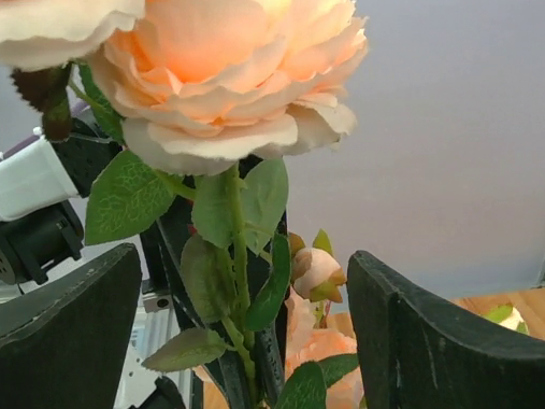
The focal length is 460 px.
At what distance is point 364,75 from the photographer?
713 millimetres

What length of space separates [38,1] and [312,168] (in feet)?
2.373

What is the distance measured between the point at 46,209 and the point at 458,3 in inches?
24.46

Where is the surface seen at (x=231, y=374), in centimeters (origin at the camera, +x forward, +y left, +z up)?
(17.8, 1.6, -6.5)

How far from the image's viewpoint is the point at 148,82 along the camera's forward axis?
0.302ft

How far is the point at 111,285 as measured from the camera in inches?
4.67

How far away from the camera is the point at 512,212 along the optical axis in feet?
2.853

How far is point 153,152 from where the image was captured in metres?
0.100

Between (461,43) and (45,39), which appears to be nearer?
(45,39)

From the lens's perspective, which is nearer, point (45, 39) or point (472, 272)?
point (45, 39)

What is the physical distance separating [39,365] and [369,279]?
0.245ft

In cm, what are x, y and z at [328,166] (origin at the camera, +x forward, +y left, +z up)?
(78.5, -9.4, 6.5)

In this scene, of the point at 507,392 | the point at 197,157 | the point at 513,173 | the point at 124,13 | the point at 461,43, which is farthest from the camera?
the point at 513,173

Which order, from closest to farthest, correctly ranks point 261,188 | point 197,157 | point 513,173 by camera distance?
point 197,157
point 261,188
point 513,173

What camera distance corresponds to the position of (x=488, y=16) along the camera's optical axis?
68.3 centimetres

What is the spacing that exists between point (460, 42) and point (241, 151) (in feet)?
2.324

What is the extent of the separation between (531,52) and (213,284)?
2.429ft

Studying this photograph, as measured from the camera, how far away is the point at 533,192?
85.1 cm

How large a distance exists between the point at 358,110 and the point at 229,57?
2.214ft

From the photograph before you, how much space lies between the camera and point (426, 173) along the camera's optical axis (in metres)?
0.810

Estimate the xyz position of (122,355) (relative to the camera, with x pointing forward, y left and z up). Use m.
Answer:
(0.127, 0.042, -0.042)

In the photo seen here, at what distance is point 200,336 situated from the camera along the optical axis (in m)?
0.169

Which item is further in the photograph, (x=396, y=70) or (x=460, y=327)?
(x=396, y=70)
